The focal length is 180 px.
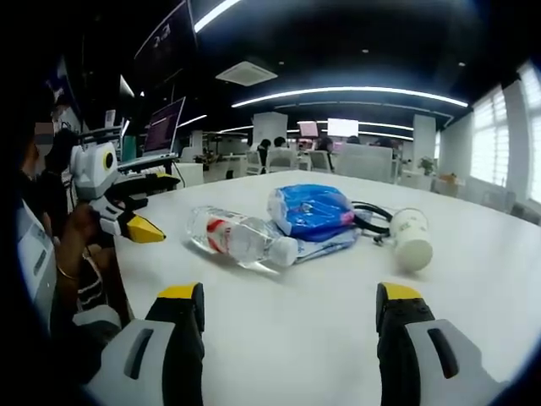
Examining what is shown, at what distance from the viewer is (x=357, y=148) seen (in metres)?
1.39

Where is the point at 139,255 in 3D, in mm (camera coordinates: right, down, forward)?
(-229, 76, 196)

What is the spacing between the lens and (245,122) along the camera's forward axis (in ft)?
15.24

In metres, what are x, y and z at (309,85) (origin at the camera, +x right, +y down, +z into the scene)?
(0.508, -2.854, 3.550)

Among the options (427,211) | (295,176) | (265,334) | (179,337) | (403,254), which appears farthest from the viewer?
(295,176)

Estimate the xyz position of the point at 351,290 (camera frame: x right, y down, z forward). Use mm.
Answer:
(71, 96, 177)

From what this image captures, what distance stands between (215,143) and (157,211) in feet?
16.27

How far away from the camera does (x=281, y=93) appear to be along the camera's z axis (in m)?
3.82

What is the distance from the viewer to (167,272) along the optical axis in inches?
6.99

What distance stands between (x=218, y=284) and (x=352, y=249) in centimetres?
20.1

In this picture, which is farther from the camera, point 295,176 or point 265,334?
point 295,176

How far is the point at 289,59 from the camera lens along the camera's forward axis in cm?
248.2

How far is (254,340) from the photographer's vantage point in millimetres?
115

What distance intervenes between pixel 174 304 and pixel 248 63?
349.3 centimetres

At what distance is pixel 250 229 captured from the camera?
20.5 centimetres

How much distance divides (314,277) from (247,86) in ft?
15.18

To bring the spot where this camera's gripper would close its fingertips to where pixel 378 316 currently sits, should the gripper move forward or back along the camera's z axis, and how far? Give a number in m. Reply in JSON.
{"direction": "back", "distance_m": 0.046}

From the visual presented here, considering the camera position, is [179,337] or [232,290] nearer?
[179,337]

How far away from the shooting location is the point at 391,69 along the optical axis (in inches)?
87.05

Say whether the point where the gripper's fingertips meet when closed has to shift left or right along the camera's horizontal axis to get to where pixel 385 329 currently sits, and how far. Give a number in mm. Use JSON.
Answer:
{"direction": "right", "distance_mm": 37}

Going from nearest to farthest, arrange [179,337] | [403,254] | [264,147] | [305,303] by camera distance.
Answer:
[179,337] → [305,303] → [403,254] → [264,147]

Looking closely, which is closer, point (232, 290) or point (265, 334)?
point (265, 334)

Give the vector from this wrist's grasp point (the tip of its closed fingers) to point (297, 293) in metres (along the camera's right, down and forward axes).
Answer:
(-0.002, 0.038, 0.048)

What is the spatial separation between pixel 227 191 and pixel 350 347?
1.919 feet

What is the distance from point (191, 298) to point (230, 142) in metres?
5.28

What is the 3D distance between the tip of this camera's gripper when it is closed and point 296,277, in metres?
0.08

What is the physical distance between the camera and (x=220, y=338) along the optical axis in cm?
11.0
